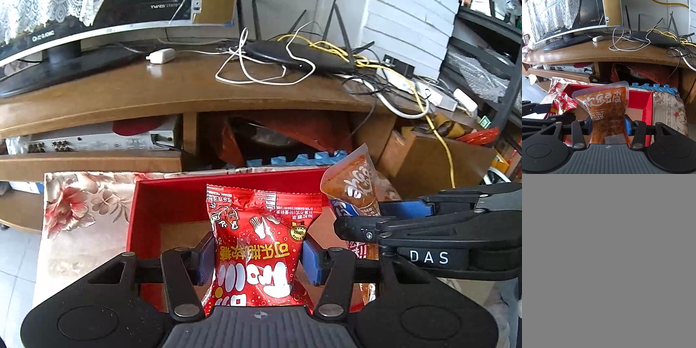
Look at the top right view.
Checking point 604,102 against point 606,67, the farther from the camera turns out to be point 606,67.
Out of point 588,159 and the orange bean-snack pouch at 606,107, the one further from the camera is the orange bean-snack pouch at 606,107.
Along the camera's viewing axis, point 544,87 is 72 cm out.
Point 544,87 and the orange bean-snack pouch at 606,107 sit about 80 cm from each other.
Point 598,32 is at a depth of 67 cm.
Of point 580,123 and point 630,94, the more remote from the camera is point 630,94.
